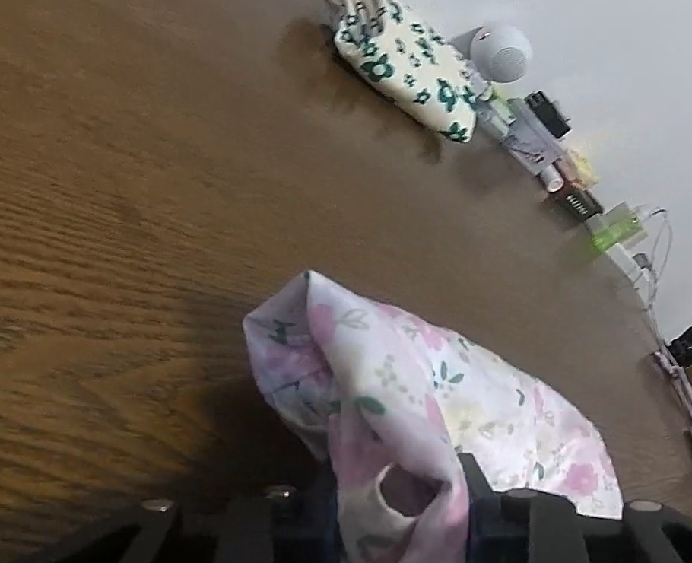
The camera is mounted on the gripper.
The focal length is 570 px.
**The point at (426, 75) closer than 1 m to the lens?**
Yes

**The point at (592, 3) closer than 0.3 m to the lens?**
No

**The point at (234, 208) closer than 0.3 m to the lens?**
Yes

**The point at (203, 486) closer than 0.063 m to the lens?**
No

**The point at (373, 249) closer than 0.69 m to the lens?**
Yes

